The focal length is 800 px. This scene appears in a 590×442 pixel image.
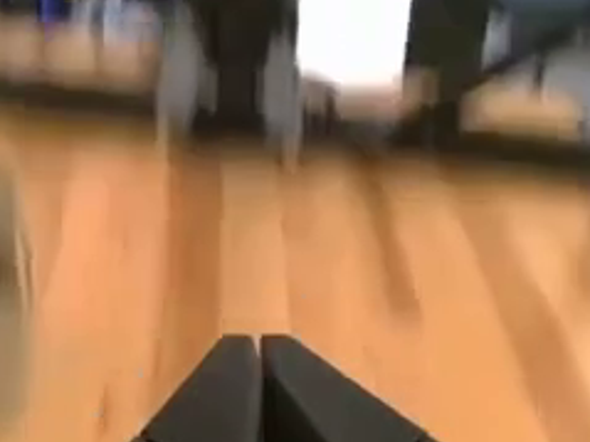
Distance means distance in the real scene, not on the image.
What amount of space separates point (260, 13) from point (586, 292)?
0.321 metres

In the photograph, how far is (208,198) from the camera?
1.973 ft

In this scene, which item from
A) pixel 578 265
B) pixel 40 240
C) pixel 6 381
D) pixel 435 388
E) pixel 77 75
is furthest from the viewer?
pixel 77 75

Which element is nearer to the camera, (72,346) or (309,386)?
(309,386)

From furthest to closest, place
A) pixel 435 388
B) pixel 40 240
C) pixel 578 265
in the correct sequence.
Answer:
pixel 578 265 → pixel 40 240 → pixel 435 388

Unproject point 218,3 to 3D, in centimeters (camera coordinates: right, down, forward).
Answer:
(-6.2, -17.3, 63.8)

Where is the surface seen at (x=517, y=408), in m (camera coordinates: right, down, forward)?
(0.125, 0.107, 0.473)

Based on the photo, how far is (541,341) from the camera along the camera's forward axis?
529mm

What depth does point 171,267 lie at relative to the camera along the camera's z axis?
52.1 centimetres

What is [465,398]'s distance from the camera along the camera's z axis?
18.49 inches

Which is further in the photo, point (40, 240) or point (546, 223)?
point (546, 223)

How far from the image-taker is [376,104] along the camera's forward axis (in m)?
0.733

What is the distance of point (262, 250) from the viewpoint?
557 millimetres

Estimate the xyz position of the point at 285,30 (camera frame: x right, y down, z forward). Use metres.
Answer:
(-0.010, -0.154, 0.658)

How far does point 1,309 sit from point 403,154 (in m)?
0.442

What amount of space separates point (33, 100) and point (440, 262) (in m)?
0.369

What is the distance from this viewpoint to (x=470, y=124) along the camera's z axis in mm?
741

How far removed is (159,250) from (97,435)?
16.8 cm

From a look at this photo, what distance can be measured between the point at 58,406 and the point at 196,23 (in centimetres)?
35.6

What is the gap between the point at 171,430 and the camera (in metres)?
0.075

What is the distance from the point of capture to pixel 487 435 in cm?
44.8

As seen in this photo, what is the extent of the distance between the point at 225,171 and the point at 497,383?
0.268 meters

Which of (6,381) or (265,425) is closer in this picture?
(265,425)
